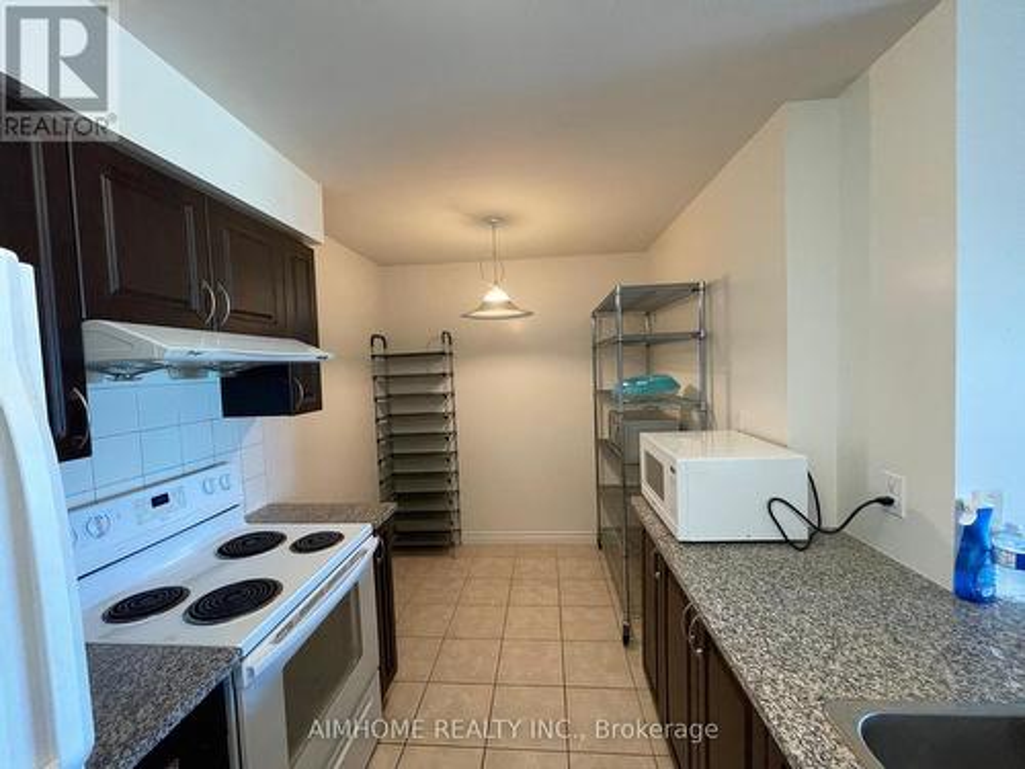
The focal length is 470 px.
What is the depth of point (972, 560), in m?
1.130
